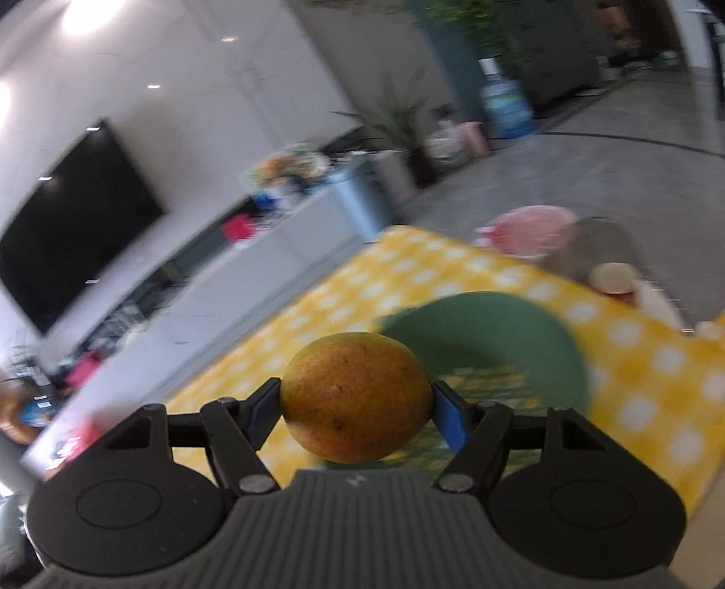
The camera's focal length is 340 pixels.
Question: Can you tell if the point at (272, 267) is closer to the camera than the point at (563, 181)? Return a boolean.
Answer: False

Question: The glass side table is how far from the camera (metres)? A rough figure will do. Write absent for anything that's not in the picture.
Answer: absent

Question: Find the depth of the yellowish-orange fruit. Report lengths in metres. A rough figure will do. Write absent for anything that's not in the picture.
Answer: Around 0.11 m.

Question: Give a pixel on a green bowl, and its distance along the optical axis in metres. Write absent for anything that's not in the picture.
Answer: (494, 331), 0.27 m

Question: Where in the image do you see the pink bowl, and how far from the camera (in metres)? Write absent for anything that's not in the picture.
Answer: (528, 234), 0.78 m

